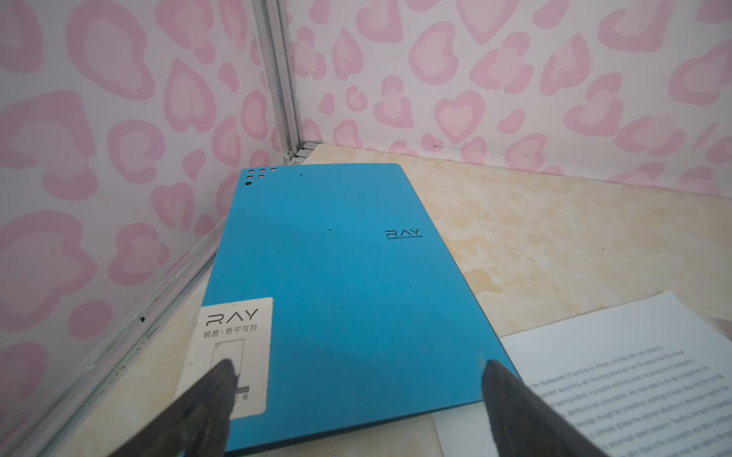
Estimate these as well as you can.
Is the white label located at (x=233, y=344) to the gripper's left or to its right? Left, judging by the image.
State the lateral offset of the folder located at (x=336, y=277) with respect to the gripper tips. It's 1.6 centimeters to the left.
Along the tool's pointing axis, how far past the tip is the folder located at (x=336, y=277)? Still 13.3 centimeters.
Still short of the white label located at (x=233, y=344) after the jaws advance 10 centimeters straight ahead? no
